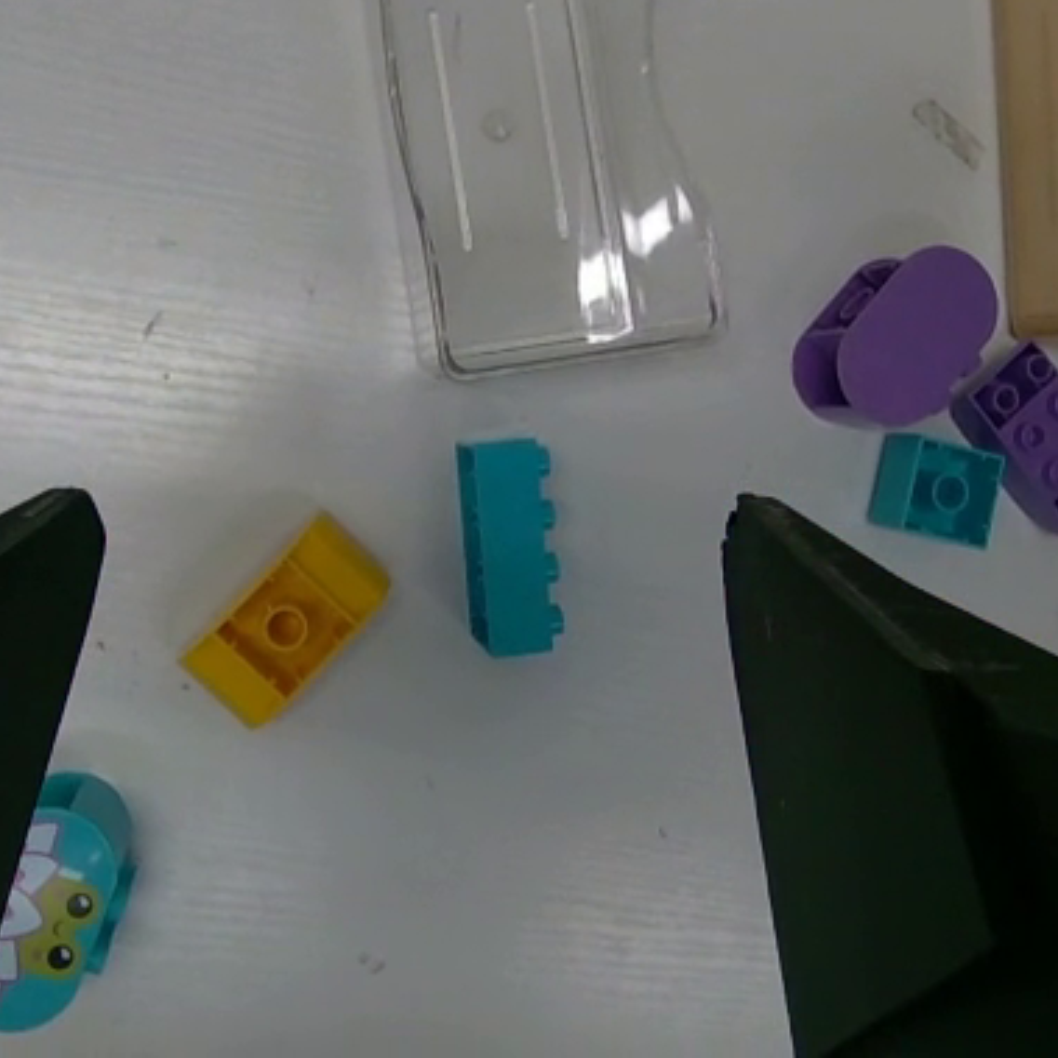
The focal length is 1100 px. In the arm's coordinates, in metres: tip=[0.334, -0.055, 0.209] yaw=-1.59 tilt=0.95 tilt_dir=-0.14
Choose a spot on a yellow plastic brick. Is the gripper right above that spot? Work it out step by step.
Yellow plastic brick: pixel (286, 626)
Spot straight below the gripper: (308, 486)
Offset right in the picture ~ -0.007 m
Offset up in the picture ~ -0.041 m
Picture right, in the arm's axes = (cos(yaw), sin(yaw)) = (cos(-1.59), sin(-1.59)) = (-0.019, -1.000)
Picture up, in the arm's axes = (-sin(yaw), cos(yaw)) = (1.000, -0.019)
Move = offset right * picture right + offset up * picture up = -0.007 * (-0.019, -1.000) + (-0.041) * (1.000, -0.019) = (-0.041, 0.008) m
Goal = tip + move = (0.334, -0.055) + (-0.041, 0.008) = (0.293, -0.047) m
Distance to move = sqrt((-0.041)**2 + 0.008**2) = 0.042 m
Lined up (within 0.02 m)? 0.042 >= 0.02, so no
